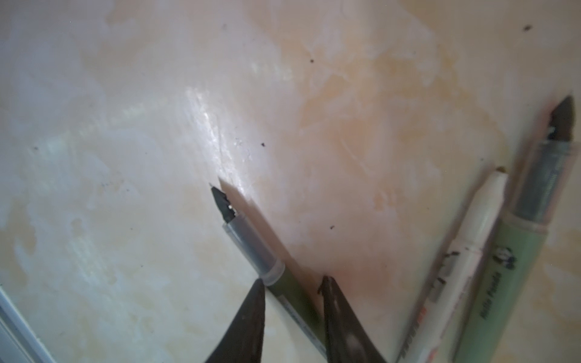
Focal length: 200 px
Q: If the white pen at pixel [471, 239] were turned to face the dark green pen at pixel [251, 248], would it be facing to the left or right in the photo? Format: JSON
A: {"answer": "left"}
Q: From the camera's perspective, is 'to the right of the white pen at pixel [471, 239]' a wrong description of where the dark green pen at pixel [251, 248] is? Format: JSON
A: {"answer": "yes"}
